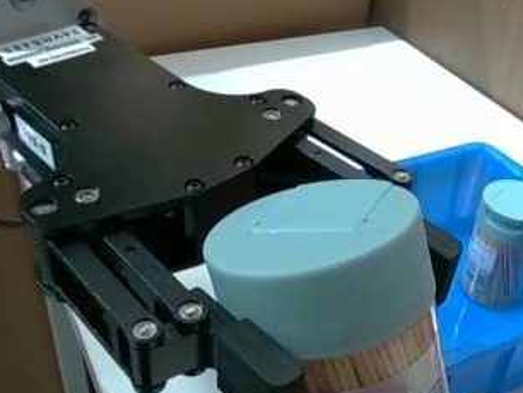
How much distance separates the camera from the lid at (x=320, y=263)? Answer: 12.9 cm
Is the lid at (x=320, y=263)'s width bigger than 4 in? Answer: no
